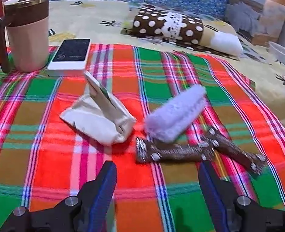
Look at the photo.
<question>Tell me the distance between the small bowl @ (281,53) and the white foam sleeve @ (176,112).</question>
<answer>about 111.4 centimetres</answer>
<question>The crumpled cream carton @ (99,117) — depth?</question>
<answer>about 20.7 centimetres</answer>
<question>The small bowl @ (281,53) vs the brown-lidded mug @ (27,33), which is nearer the lens?</question>
<answer>the brown-lidded mug</answer>
<question>How far from the camera would you say the plaid blanket @ (8,146) is?</question>
<answer>about 17.8 centimetres</answer>
<question>Between the brown-lidded mug @ (27,33) and the cardboard box @ (258,3), how far is it?</question>
<answer>about 127.4 centimetres</answer>
<question>Camera distance of the white foam sleeve @ (176,112)?</question>
<answer>about 21.7 centimetres</answer>
<question>Which of the phone @ (70,56) and the cardboard box @ (258,3) is at the greater distance from the camera?</question>
<answer>the cardboard box</answer>
